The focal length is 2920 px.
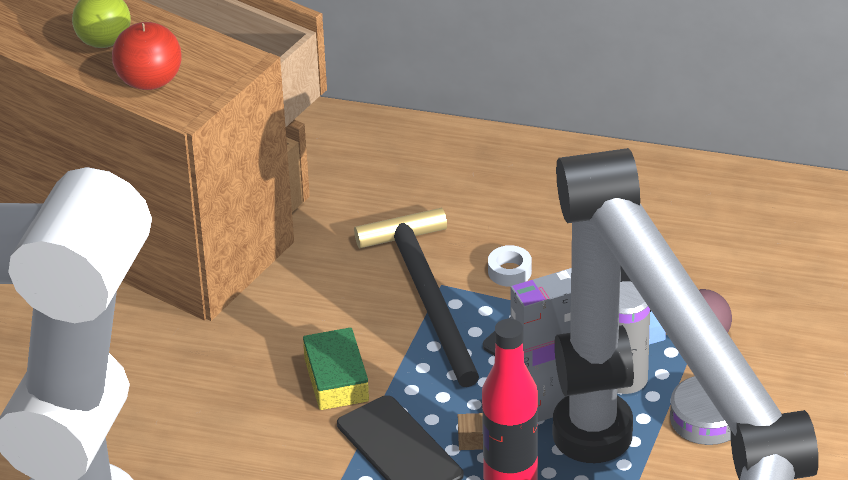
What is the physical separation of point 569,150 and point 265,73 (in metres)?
0.491

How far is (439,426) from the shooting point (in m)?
3.320

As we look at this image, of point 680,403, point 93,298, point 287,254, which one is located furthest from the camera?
point 287,254

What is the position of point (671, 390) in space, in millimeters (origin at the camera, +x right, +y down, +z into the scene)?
(284, 173, 3353)

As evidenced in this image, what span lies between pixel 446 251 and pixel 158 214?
37.0 cm

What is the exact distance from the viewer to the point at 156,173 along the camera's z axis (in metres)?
3.345

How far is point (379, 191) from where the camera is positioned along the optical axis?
11.900 feet

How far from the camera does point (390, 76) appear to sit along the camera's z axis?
376.5cm

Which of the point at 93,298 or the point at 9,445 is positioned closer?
the point at 93,298

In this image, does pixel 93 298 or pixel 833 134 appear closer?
pixel 93 298

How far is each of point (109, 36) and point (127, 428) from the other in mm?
450

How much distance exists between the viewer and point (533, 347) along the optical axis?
127.51 inches

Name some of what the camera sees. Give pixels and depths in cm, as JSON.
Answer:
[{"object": "block", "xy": [470, 431], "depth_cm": 327.2}, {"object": "hammer", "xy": [424, 280], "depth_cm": 346.6}]

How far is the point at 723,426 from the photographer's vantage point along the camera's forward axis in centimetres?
326.6

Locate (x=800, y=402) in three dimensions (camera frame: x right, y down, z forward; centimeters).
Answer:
(42.9, 18.5, 333.3)

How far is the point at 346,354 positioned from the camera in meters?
3.359

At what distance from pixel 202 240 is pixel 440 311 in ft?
0.956

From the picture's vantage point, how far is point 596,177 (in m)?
3.011
